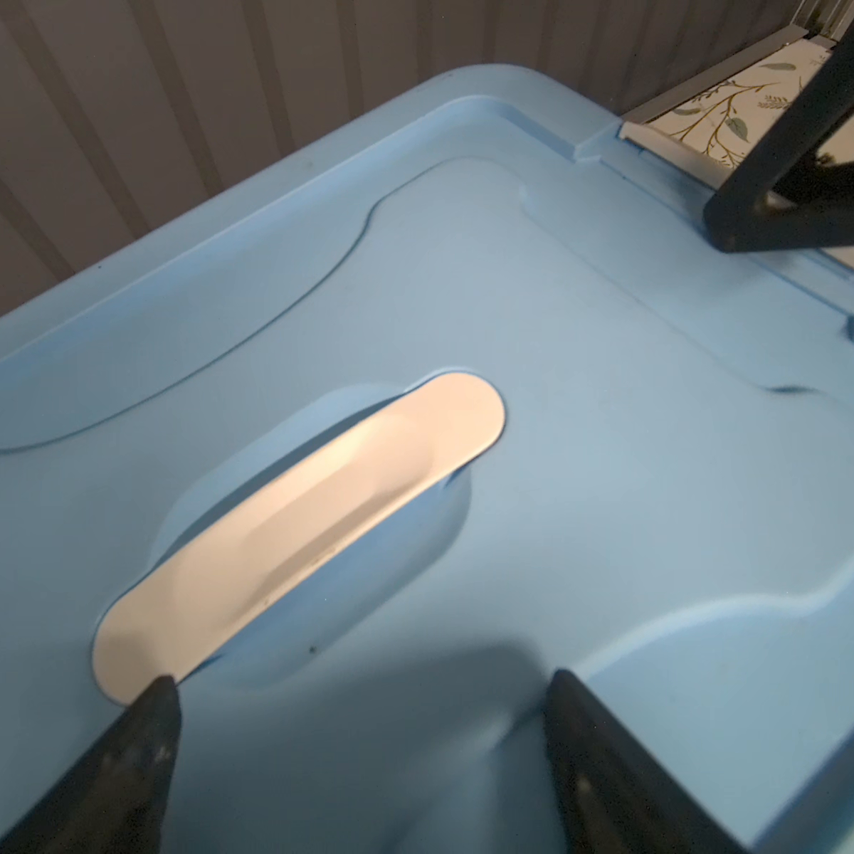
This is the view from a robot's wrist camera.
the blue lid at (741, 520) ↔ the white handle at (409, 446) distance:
76 millimetres.
